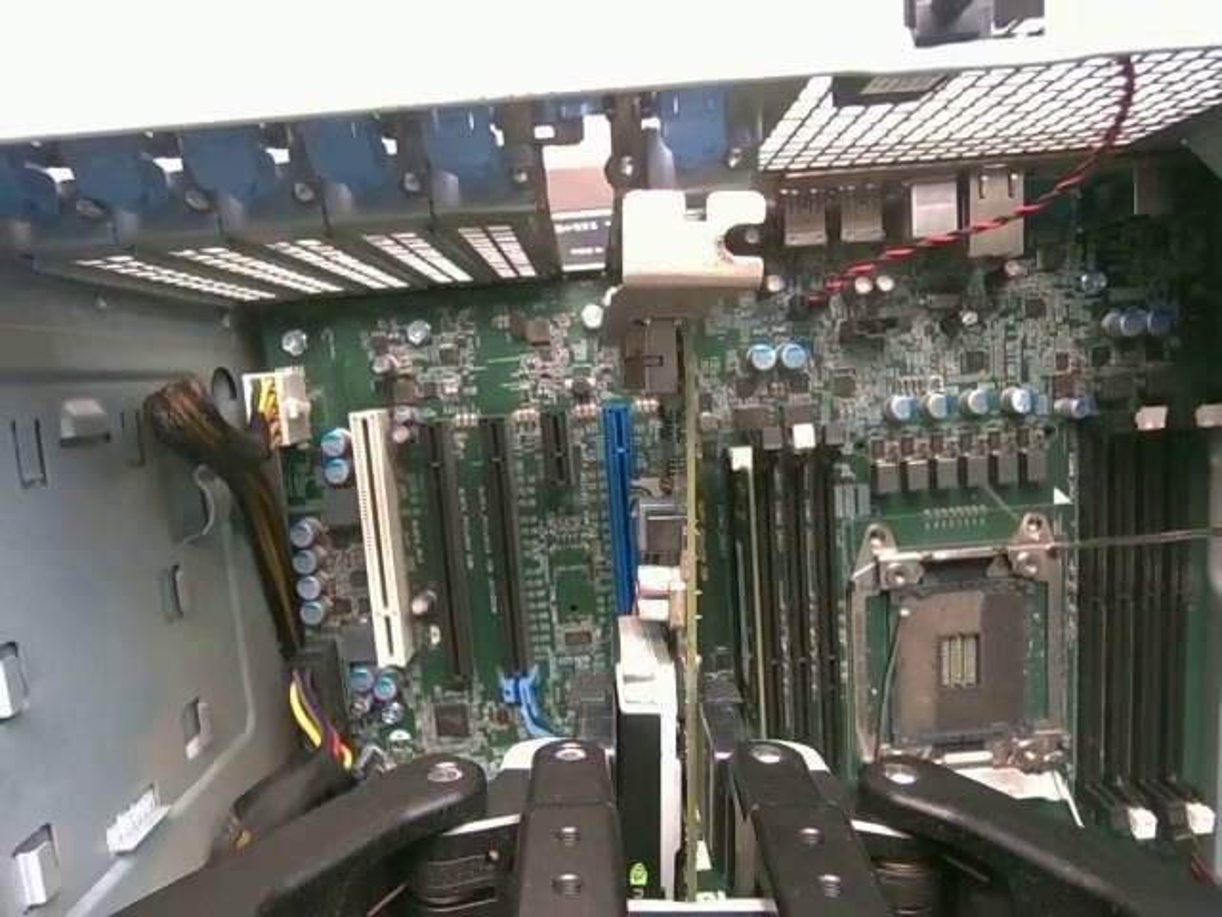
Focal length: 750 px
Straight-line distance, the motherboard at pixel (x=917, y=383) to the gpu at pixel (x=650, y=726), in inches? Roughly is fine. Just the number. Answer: 7
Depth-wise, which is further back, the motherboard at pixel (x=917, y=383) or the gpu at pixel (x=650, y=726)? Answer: motherboard
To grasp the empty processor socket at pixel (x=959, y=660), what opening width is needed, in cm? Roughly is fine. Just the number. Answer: 5
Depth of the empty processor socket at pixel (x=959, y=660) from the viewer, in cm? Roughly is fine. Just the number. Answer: 27
